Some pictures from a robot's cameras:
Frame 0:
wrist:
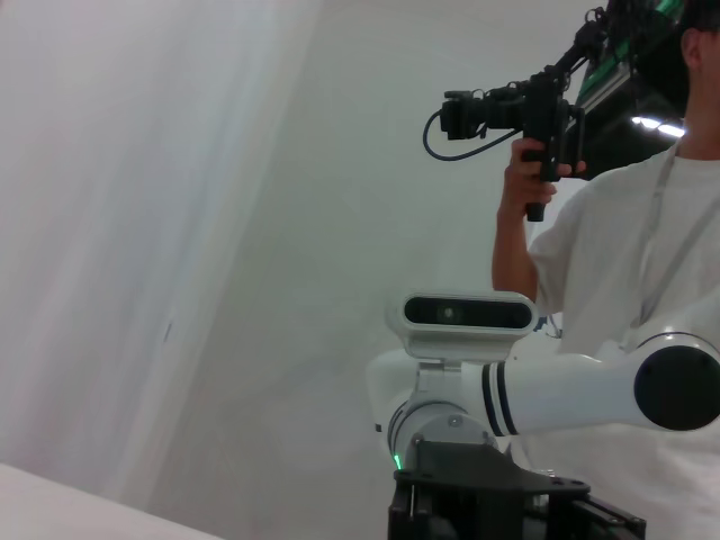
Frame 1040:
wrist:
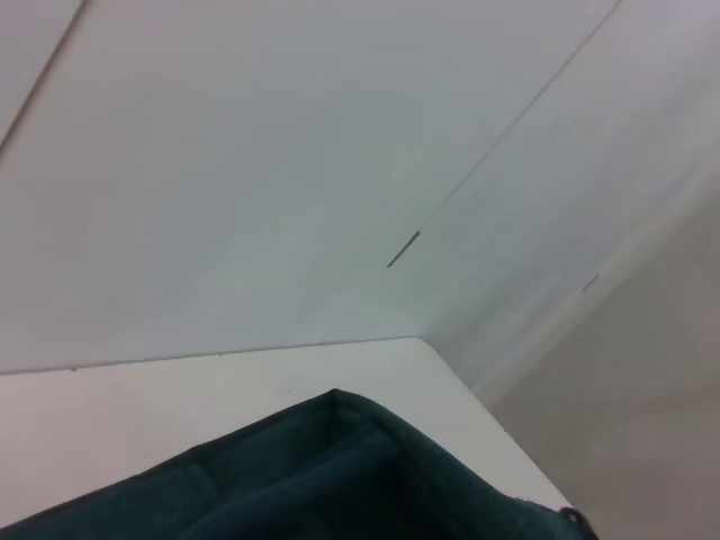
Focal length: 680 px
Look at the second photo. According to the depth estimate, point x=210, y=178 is 0.37 m from the camera.
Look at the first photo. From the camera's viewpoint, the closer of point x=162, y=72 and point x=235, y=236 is point x=162, y=72.
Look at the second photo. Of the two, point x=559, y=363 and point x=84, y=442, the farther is point x=559, y=363.
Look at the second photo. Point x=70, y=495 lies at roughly 0.36 m from the camera.
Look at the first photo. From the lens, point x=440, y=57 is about 1.65 m away.
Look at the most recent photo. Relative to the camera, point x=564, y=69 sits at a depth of 0.54 m.
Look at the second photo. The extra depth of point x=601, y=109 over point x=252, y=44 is 0.33 m.
